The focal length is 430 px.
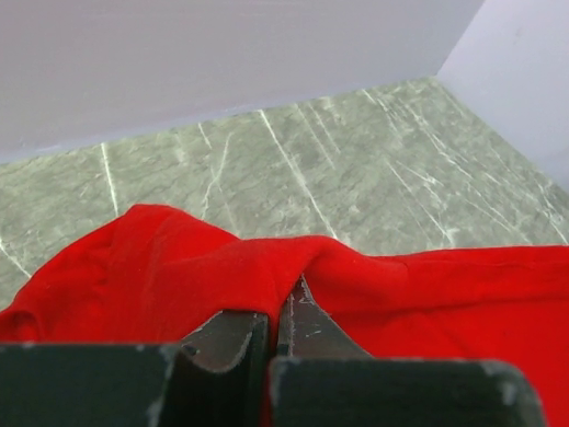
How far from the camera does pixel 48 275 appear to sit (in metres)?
0.218

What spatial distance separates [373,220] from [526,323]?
0.486ft

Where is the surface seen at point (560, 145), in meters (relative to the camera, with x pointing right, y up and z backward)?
(0.362, 0.090, -0.546)

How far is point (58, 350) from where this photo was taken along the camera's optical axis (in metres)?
0.034

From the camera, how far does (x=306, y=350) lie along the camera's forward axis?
7.6 centimetres

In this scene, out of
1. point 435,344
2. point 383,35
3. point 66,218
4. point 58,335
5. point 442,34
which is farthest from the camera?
point 442,34

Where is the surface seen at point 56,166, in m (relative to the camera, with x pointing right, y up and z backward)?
(-0.148, 0.030, -0.283)

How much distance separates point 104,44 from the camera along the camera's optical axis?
269 mm

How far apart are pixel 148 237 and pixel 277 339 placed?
15.5 cm

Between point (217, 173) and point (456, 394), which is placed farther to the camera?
point (217, 173)

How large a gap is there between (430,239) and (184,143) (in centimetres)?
22.1

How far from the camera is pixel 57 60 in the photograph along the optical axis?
10.13 inches

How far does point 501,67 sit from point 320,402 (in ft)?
2.134

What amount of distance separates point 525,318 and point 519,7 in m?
0.412

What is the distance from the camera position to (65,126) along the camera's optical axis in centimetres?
28.9

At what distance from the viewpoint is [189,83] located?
33.5 centimetres

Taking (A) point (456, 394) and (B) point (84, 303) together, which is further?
(B) point (84, 303)

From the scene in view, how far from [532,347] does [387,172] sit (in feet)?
0.638

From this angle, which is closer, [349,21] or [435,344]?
[435,344]

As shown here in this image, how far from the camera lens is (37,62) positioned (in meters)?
0.250

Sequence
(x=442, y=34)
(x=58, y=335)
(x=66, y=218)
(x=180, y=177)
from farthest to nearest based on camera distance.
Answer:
(x=442, y=34) > (x=180, y=177) > (x=66, y=218) > (x=58, y=335)

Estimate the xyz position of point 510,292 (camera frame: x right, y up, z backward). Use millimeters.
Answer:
(185, -65, -342)

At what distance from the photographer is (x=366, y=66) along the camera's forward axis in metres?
0.487
